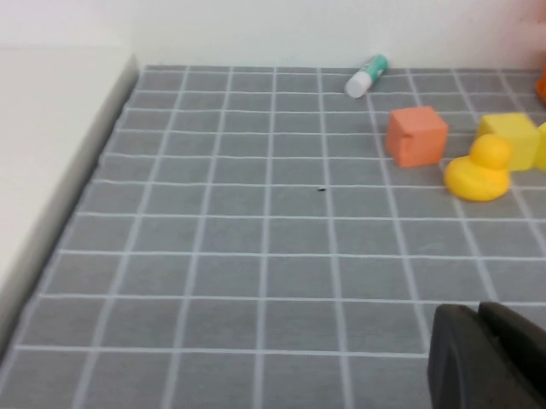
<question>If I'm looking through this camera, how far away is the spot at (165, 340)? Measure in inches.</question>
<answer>It's roughly 13 inches from the lens.</answer>
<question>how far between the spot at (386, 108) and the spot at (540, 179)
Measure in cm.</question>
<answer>Estimated: 17 centimetres.</answer>
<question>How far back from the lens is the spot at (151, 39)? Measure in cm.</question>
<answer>Maybe 64 centimetres.</answer>
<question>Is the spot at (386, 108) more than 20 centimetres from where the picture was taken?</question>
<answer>Yes.</answer>
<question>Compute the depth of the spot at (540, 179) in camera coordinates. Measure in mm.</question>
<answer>Approximately 444 millimetres.</answer>
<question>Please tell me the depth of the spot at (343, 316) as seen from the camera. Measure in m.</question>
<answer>Depth: 0.34 metres.</answer>
